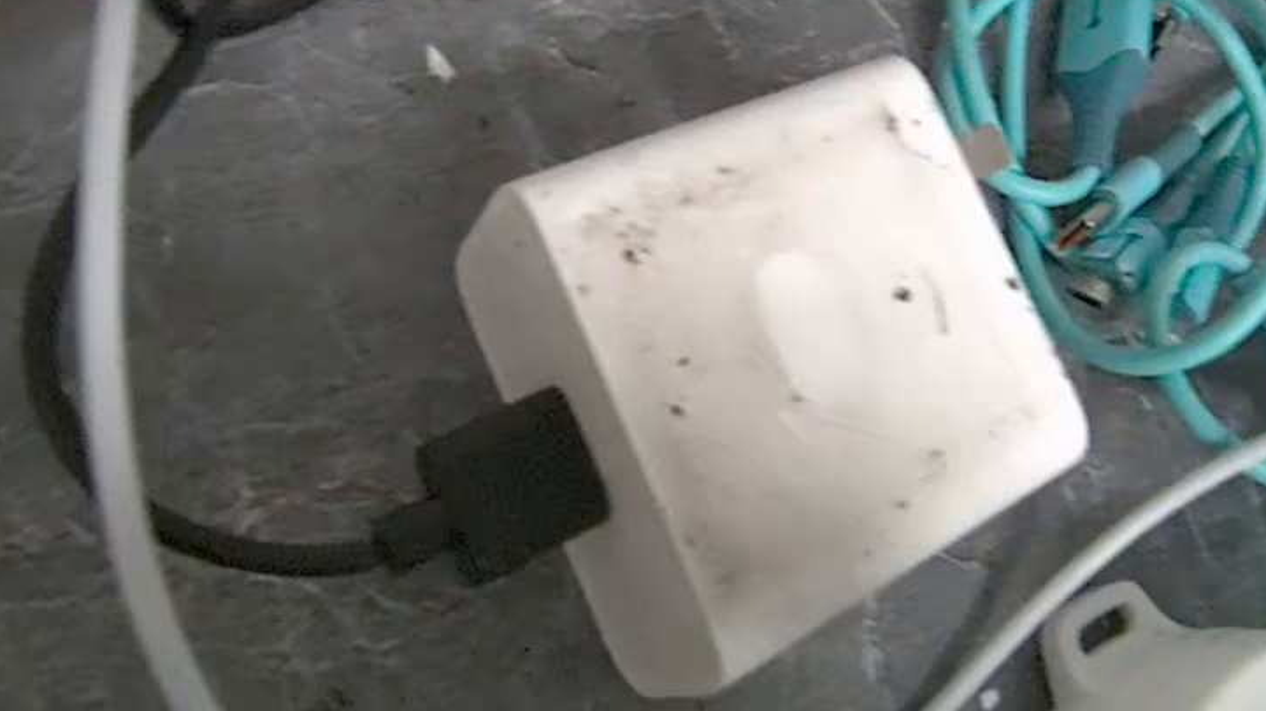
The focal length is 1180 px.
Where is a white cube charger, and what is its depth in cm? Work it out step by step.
Location: (762, 292)
Edge pixels: (675, 129), (872, 593)
Size in pixels = √((872 - 675)² + (593 - 129)²) = 504 px
Actual size ≈ 5.2 cm
Distance = focal length · actual size / size in pixels = 1180 · 5.2 / 504 = 12.2 cm
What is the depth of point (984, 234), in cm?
14.5
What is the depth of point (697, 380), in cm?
12.3
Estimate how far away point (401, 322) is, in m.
0.14
